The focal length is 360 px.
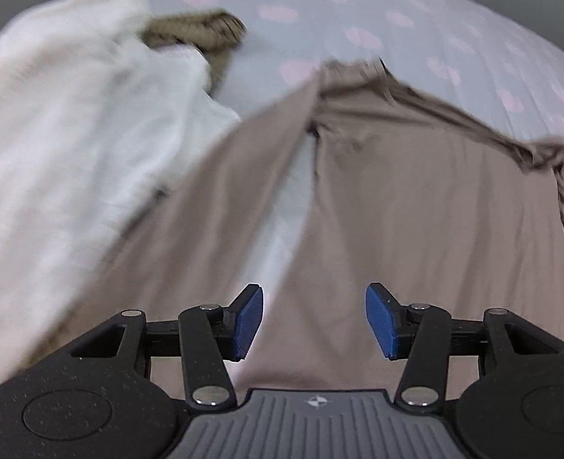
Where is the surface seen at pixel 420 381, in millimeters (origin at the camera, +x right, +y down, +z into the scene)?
(28, 32, 65)

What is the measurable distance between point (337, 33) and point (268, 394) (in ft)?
1.837

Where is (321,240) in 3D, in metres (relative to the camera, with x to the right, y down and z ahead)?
(0.032, 0.009, 0.296)

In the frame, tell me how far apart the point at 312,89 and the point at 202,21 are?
0.190m

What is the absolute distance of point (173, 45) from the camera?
0.378 metres

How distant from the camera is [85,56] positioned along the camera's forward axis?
10.67 inches

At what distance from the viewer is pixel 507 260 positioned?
0.316 metres

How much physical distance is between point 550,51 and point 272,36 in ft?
3.254

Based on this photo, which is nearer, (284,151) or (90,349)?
(90,349)

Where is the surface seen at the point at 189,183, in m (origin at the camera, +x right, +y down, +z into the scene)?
(-0.078, -0.038, 0.289)

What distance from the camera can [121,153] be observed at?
0.912 ft

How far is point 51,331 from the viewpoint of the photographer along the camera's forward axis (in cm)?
20.3

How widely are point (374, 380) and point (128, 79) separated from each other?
0.343 metres

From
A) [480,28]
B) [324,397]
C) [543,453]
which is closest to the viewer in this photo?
[543,453]

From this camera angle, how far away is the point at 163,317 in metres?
0.242

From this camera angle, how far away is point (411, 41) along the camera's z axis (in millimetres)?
539

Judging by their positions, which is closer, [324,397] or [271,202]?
[324,397]

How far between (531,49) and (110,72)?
1.038 meters

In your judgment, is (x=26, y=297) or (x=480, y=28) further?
(x=480, y=28)

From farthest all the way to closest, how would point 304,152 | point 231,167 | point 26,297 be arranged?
point 304,152 > point 231,167 > point 26,297

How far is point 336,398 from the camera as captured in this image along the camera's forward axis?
6.3 cm

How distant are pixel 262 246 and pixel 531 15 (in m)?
1.895

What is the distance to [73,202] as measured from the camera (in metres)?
0.242
